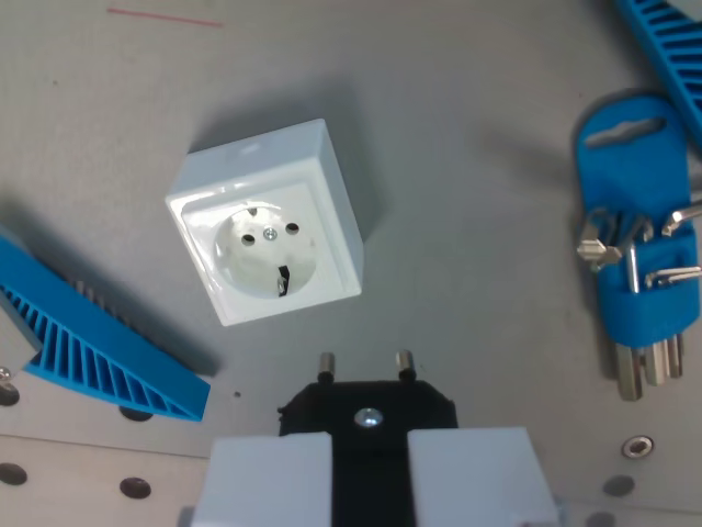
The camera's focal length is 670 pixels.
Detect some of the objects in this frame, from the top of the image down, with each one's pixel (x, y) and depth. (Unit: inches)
1. blue hex key holder: [631, 154]; 11.2 in
2. metal hex key: [678, 217]; 11.4 in
3. white power socket: [267, 223]; 10.6 in
4. metal hex key: [593, 246]; 10.0 in
5. metal hex key: [670, 276]; 11.6 in
6. blue hex key holder: [86, 350]; 12.0 in
7. metal hex key: [627, 359]; 12.8 in

